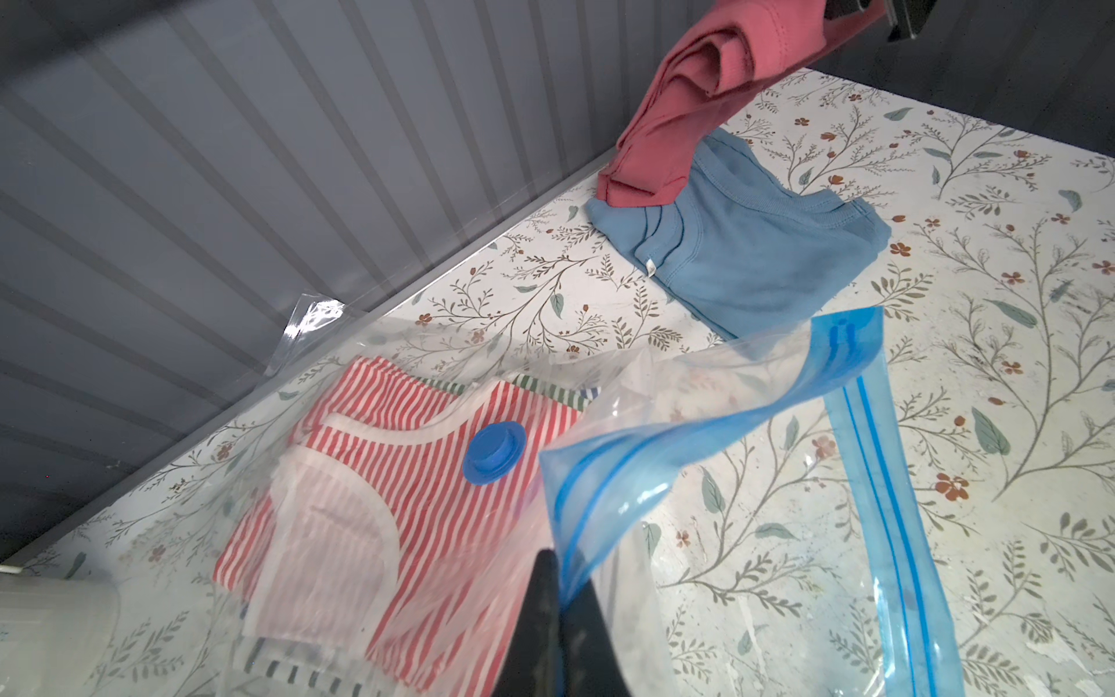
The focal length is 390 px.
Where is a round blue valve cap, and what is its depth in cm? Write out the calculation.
Pixel: (497, 446)
Edges: (475, 435), (511, 468)
Apparent size = sqrt((511 - 475)^2 + (468 - 435)^2) = 49 px
Actual size: about 3.8 cm
Distance = focal length * actual size / apparent size = 390 * 3.8 / 49 = 30.2 cm
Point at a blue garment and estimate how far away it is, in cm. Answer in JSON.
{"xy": [752, 250], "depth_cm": 37.1}
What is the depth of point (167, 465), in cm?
40.7
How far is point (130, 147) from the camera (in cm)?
29.9
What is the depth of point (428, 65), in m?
0.376
